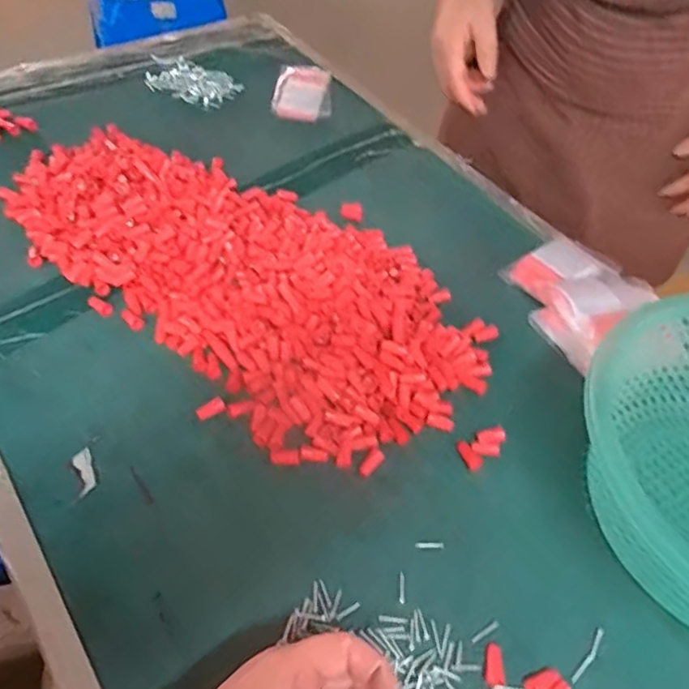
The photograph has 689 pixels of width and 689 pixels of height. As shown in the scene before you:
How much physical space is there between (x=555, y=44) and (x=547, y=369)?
14.84 inches

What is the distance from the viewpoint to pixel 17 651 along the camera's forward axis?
106.1cm

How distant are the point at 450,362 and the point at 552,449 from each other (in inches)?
4.31

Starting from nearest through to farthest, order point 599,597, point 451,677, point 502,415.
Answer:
point 451,677
point 599,597
point 502,415

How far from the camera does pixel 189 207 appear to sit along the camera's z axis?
623mm

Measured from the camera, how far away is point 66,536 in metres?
0.432

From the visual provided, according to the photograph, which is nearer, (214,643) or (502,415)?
(214,643)

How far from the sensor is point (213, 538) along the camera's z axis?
44.1 centimetres

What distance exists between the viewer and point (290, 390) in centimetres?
51.6

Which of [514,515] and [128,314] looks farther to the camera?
[128,314]

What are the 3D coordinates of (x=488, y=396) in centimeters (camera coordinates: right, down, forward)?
(12.5, 4.5, 53.7)

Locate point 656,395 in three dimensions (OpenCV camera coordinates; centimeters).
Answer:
(27.1, 4.4, 53.9)

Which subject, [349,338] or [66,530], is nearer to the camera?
[66,530]

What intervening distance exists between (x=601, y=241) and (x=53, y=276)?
0.722m

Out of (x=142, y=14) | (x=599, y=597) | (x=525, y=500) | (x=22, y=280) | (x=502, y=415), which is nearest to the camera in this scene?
(x=599, y=597)

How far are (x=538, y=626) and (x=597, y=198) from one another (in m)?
0.606

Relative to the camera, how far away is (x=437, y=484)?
476mm

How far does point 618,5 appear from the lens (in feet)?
2.096

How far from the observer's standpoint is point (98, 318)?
568 millimetres

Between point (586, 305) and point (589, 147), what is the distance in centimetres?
28.5

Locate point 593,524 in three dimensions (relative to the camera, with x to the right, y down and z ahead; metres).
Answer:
(0.187, 0.135, 0.464)

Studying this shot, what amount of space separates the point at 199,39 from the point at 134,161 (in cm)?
39.7

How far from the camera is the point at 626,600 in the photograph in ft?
1.418
